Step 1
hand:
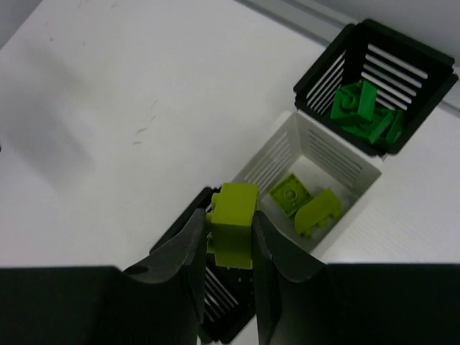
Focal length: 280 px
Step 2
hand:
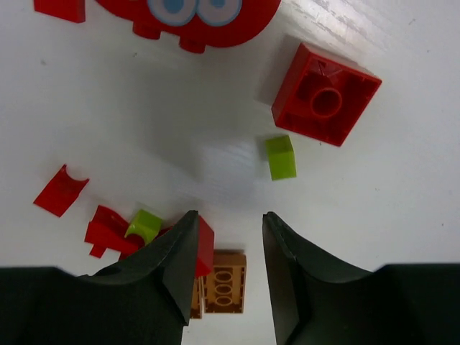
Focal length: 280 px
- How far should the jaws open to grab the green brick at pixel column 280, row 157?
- 0.5 inches
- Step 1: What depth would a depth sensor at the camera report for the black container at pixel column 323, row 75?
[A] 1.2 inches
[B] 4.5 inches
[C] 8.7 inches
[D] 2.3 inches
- [C]
